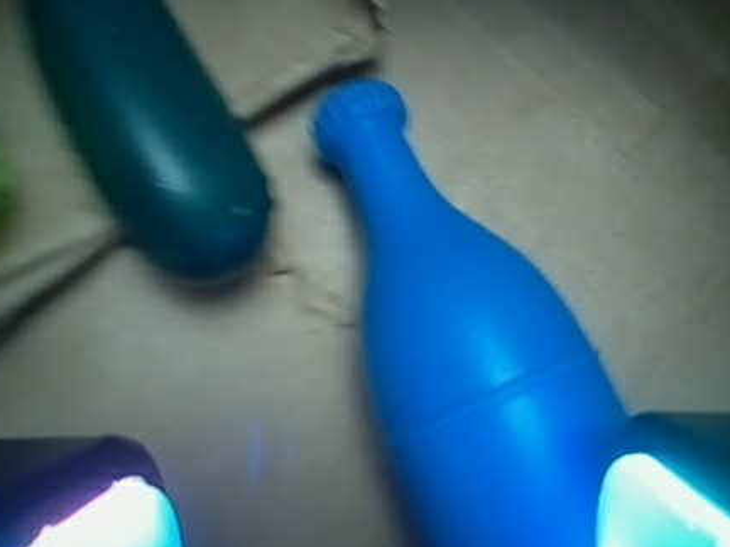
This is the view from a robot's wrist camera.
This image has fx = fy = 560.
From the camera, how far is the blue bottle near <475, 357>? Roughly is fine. Approximately 8cm
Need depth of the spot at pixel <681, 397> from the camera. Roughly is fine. Approximately 10cm
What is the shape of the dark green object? Long with a rounded end
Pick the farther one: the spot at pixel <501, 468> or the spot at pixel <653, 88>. The spot at pixel <653, 88>
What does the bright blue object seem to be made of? It seems to be made of plastic.
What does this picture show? A blue toy-like bottle and a dark green rounded object lie on a dull, light-coloured surface, with the tips of a gripper at the bottom corners.
